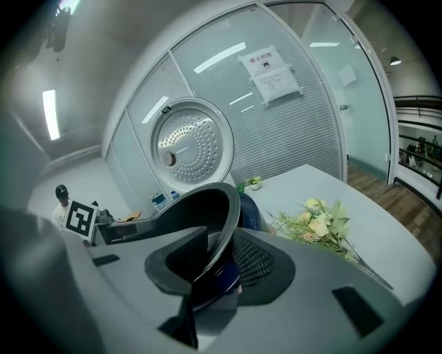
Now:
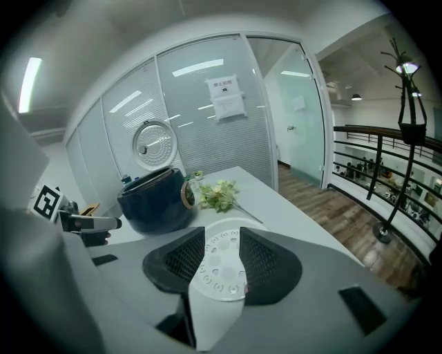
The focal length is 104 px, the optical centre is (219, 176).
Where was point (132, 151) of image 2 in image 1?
[154, 162]
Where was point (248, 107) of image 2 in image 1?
[301, 82]
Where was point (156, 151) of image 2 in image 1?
[192, 157]
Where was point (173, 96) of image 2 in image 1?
[203, 86]
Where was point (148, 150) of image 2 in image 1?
[177, 157]
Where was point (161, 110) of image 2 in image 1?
hidden
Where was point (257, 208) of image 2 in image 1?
out of view
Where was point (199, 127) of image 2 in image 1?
[243, 117]
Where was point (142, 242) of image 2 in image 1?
on the gripper
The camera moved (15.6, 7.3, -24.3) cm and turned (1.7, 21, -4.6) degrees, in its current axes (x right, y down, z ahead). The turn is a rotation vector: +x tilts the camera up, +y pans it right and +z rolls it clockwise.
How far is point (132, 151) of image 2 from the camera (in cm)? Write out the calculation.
Same point in image 1: (154, 162)
Lens distortion: too large to triangulate
Estimated depth ~ 45.3 cm
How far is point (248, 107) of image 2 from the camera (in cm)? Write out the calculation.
Same point in image 1: (301, 82)
Lens distortion: too large to triangulate
Estimated depth ~ 99.4 cm
